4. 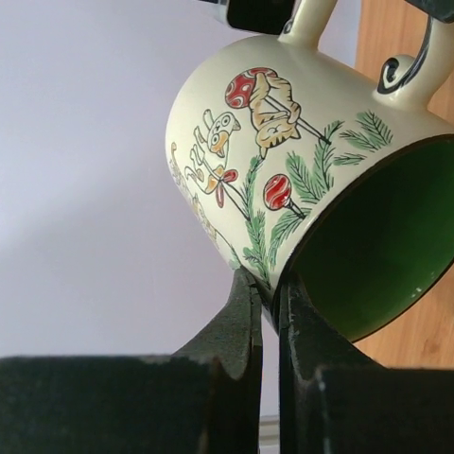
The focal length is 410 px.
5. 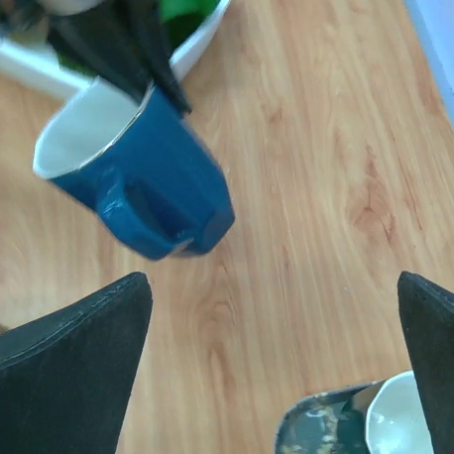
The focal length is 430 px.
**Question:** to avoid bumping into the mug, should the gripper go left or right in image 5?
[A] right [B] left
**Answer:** [A]

